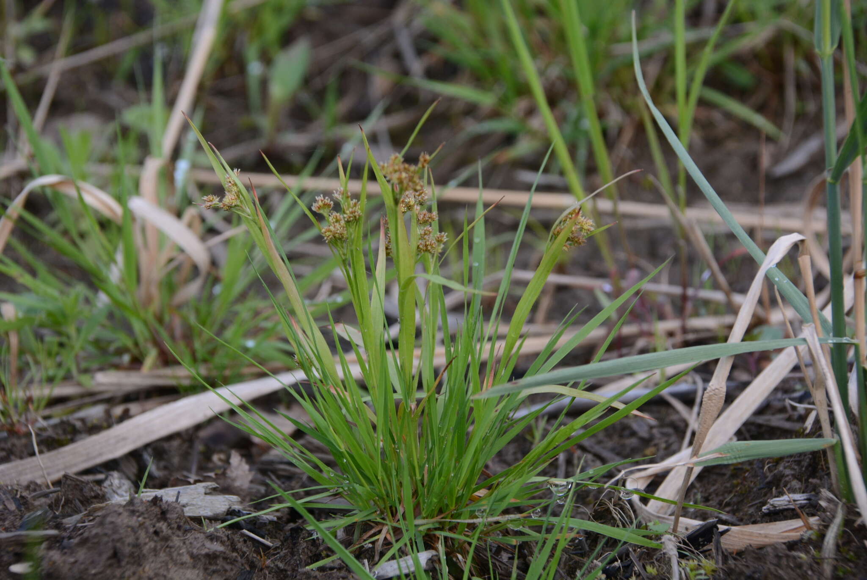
(1) i need the depth for the dry beige leaf at [725, 364]
Give it in cm.
Solution: 27.8 cm
(2) Which is further into the scene, the small wood chip at [790, 502] or the green grass blade at [640, 364]?
Solution: The small wood chip
(3) Is the spot at [28, 437] nearer the camera than the spot at [356, 481], or is it the reverse?
Solution: The spot at [356, 481]
(4) Find the real distance, not the image one, between the green grass blade at [640, 364] and the small wood chip at [790, 502]. Give it in cm.
Solution: 9.5 cm
